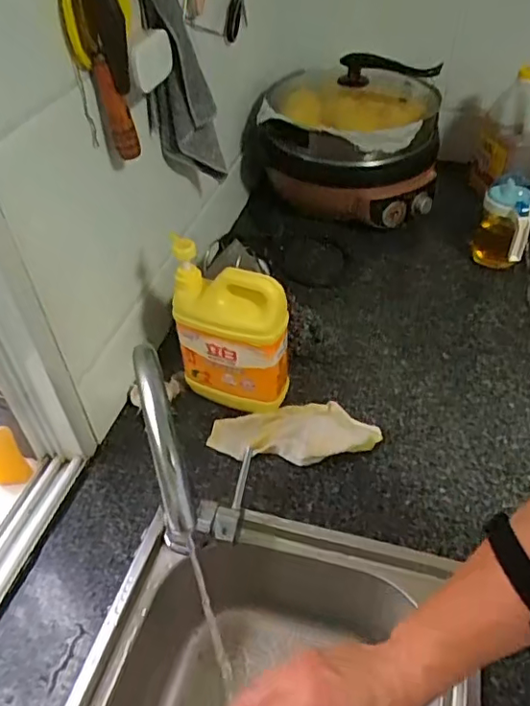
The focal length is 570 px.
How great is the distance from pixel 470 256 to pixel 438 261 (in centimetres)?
7.4

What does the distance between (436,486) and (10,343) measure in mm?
546

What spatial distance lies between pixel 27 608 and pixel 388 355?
60.5cm

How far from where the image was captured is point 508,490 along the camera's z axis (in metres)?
0.72

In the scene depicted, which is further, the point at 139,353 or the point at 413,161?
the point at 413,161

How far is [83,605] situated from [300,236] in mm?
851

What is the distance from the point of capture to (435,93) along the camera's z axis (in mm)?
1228

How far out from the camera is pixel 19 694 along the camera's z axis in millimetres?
563

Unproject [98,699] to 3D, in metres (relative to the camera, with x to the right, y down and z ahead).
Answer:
(-0.168, 0.351, 0.573)

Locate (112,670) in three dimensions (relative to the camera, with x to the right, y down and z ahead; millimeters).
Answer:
(-159, 332, 591)

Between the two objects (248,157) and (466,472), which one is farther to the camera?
(248,157)

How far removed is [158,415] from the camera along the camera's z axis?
1.205 feet

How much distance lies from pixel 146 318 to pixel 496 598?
0.62 metres

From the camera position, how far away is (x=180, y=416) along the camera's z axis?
799 millimetres

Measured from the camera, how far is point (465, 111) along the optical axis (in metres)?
1.42

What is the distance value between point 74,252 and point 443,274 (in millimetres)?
720

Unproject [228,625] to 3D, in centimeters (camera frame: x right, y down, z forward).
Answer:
(-5.0, 37.6, 78.1)

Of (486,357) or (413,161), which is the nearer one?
(486,357)

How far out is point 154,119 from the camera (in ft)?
2.50

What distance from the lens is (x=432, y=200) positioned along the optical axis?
1.10 m

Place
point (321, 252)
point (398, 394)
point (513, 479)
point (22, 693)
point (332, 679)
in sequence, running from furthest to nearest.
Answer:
point (321, 252) > point (398, 394) > point (513, 479) > point (22, 693) > point (332, 679)

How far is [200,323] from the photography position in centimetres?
71.7

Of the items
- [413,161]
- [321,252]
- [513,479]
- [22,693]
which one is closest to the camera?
[22,693]
